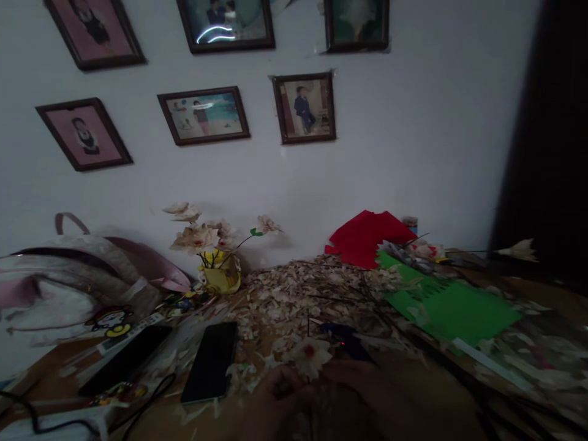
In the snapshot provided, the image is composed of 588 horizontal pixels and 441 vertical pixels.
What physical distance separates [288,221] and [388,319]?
41.2 centimetres

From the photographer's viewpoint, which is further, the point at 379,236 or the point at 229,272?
the point at 379,236

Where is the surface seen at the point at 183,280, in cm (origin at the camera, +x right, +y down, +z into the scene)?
(-37.2, 26.8, 63.3)

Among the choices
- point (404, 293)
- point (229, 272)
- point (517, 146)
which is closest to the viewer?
point (404, 293)

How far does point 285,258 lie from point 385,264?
0.320 metres

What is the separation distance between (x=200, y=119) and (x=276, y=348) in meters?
0.725

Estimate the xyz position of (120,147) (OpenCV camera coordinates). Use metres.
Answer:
(-0.464, -0.260, 0.488)

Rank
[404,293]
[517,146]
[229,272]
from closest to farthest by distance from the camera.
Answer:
[404,293] < [229,272] < [517,146]

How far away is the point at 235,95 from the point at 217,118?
3.33 inches

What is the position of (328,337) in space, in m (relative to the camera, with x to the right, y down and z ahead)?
(0.063, 0.285, 0.359)

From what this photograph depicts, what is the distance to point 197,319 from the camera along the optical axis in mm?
467

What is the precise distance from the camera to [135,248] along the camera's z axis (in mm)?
580

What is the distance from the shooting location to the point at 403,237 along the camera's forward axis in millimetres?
667

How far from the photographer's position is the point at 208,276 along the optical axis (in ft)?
1.776

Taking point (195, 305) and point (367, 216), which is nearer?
point (195, 305)

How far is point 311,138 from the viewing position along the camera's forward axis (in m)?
0.536

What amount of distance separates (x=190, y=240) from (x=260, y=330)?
0.305 m

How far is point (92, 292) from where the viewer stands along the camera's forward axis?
0.382 metres

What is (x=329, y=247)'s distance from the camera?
63.4 centimetres

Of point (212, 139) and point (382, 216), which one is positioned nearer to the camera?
point (212, 139)

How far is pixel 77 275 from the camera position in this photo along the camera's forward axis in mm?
374

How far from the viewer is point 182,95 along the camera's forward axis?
0.461 m

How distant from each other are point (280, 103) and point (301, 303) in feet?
2.247
